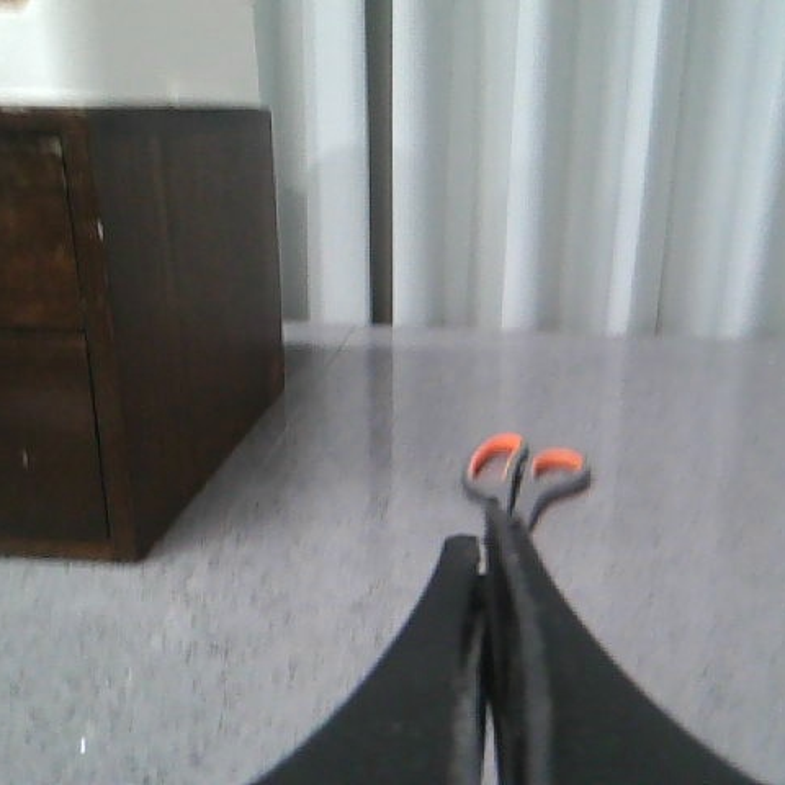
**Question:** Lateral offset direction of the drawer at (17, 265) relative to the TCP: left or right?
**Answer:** left

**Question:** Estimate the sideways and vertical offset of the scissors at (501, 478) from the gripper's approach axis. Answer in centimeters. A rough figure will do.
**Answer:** 1 centimeter right, 17 centimeters down

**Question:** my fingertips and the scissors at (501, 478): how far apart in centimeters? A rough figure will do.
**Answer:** 39 centimeters

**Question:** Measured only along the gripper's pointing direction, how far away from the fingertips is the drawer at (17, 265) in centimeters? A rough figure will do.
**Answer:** 24 centimeters

